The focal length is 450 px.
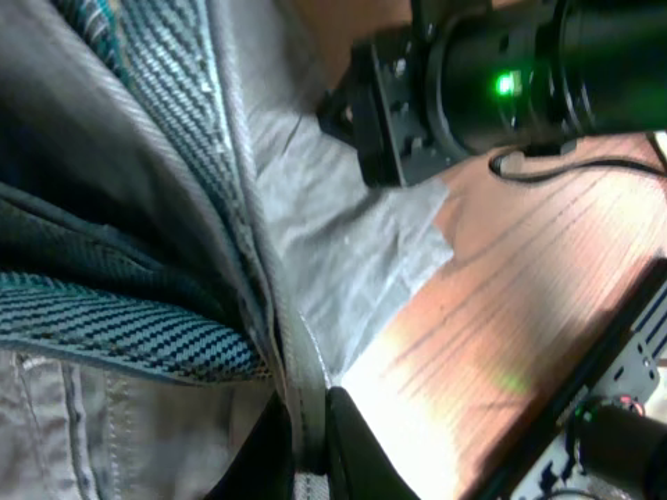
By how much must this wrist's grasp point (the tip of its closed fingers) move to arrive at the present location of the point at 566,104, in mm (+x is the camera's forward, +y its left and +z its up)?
(59, -83, 83)

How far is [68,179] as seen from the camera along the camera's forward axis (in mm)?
210

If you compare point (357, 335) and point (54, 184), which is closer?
point (54, 184)

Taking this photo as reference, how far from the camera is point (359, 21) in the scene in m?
0.30

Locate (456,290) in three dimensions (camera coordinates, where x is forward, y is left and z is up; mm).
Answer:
(355, -95, -32)

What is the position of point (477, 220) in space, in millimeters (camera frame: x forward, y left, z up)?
(361, -113, 24)

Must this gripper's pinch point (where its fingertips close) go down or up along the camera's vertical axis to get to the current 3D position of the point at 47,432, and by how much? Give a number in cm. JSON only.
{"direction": "down", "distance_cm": 5.7}

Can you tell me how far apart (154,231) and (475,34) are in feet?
0.54

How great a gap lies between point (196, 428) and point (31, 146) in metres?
0.17

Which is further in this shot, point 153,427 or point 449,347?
point 449,347

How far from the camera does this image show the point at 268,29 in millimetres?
272

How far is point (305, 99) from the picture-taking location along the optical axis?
285 mm

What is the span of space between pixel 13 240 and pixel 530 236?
0.37 metres

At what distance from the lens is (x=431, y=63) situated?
0.18 m

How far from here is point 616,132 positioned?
0.512 ft

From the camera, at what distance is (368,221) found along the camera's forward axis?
0.31 meters

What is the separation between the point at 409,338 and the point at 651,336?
0.28m

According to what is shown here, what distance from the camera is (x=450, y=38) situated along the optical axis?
18.2 cm

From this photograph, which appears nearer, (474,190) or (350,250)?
(350,250)

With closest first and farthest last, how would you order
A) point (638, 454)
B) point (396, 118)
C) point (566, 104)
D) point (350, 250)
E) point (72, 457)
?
point (566, 104)
point (396, 118)
point (72, 457)
point (350, 250)
point (638, 454)

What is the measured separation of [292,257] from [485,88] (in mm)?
157

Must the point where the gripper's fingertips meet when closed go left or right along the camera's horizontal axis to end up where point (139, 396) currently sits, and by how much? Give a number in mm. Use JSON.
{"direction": "left", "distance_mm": 96}

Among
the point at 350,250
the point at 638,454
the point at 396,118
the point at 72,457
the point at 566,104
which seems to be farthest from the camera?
the point at 638,454

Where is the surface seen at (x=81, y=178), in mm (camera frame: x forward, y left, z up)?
(210, 121, 34)

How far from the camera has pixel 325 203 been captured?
296 millimetres

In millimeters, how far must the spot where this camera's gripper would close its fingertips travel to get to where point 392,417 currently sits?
260

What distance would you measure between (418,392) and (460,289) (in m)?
0.09
